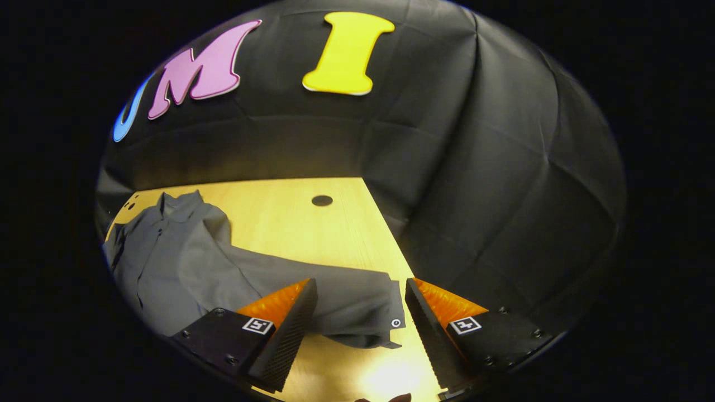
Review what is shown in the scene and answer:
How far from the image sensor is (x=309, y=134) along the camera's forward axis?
40.8cm

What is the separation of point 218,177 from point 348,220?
447 mm

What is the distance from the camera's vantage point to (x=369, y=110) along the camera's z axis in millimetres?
385

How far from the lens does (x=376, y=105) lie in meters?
0.375

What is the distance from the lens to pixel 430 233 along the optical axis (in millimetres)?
487

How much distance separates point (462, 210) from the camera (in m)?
0.399

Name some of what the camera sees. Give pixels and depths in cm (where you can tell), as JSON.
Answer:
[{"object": "buttoned cuff", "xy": [395, 323]}, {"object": "table", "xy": [301, 223], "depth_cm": 34.5}]

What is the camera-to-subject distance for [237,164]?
0.418 meters

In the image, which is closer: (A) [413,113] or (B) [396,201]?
(A) [413,113]

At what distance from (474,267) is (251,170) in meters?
0.704

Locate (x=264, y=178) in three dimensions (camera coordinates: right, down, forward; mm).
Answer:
(-283, -92, 484)

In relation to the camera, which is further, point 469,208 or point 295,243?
point 469,208

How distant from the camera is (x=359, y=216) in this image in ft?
1.255

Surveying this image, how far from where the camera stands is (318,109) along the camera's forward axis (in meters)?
0.358

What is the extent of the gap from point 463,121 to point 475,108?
54 mm

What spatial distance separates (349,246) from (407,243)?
1.126ft

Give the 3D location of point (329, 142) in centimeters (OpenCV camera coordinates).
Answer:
(-7.6, -19.0, 44.0)
